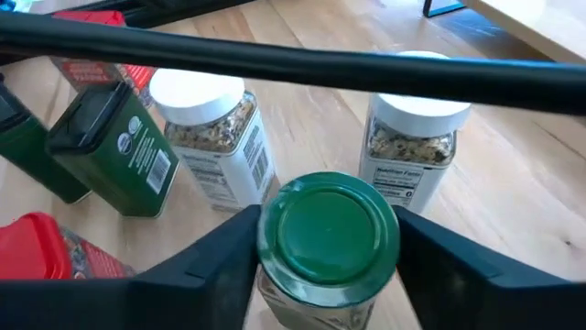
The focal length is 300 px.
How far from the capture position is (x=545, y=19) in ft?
0.85

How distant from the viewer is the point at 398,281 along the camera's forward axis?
0.598ft

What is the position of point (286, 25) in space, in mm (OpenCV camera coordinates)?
(-14, -180, 377)

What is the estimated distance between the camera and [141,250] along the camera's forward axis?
20.9 centimetres

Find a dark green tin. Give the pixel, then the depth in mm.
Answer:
(117,151), 179 mm

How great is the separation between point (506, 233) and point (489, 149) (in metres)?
0.07

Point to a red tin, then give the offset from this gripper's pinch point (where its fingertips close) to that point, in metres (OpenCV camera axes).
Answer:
(41, 237), offset (-0.123, 0.013, 0.020)

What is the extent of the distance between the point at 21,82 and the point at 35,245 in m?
0.33

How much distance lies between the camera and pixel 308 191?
0.09 meters

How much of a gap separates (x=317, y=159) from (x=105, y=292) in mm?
215

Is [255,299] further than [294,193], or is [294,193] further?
[255,299]

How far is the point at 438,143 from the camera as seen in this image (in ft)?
0.43

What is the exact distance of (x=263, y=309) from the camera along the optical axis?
179 mm

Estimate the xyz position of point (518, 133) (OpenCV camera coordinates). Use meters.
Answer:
(0.184, -0.027, 0.244)

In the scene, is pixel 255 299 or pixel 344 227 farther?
pixel 255 299

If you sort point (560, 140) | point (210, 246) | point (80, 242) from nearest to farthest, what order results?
point (210, 246) < point (80, 242) < point (560, 140)

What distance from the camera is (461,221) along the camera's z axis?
203mm

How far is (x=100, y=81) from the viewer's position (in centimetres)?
26.8

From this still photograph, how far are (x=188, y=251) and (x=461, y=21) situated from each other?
0.41 m
